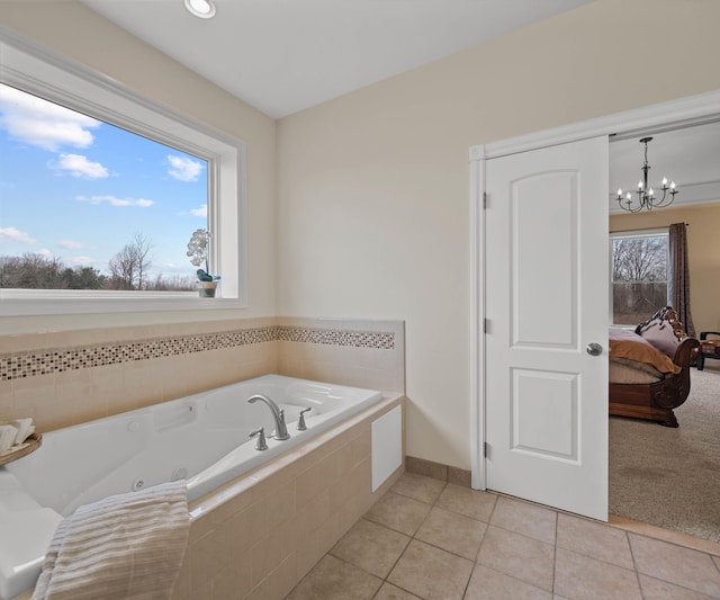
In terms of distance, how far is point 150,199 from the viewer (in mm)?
2271

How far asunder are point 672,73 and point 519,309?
128 cm

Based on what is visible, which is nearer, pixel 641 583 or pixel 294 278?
pixel 641 583

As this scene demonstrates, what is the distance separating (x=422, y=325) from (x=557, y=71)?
5.20 feet

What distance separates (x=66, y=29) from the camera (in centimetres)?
166

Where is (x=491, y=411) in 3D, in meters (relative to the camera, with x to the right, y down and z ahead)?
(0.78, 0.66, 2.05)

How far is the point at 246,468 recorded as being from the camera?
4.32 ft

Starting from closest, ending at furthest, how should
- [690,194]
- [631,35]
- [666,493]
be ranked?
[631,35], [666,493], [690,194]

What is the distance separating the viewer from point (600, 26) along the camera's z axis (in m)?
1.74

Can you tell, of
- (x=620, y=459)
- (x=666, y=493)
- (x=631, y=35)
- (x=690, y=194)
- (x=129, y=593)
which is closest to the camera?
(x=129, y=593)

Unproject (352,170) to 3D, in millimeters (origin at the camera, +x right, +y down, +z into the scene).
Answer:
(-53, -938, 2504)

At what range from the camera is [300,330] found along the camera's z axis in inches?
109

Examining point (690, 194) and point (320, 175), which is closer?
point (320, 175)

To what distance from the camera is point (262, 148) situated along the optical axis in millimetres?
2777

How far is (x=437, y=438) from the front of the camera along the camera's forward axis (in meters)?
2.22

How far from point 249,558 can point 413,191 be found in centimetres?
206

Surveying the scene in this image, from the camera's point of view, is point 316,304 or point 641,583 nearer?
point 641,583

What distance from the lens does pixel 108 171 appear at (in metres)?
2.06

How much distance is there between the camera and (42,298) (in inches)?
62.4

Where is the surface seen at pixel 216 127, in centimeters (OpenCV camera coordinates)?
(-99, -119, 239)

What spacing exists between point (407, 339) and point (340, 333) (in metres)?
0.54

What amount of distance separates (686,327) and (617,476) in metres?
4.60

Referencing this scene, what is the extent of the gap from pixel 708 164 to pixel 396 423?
4941mm
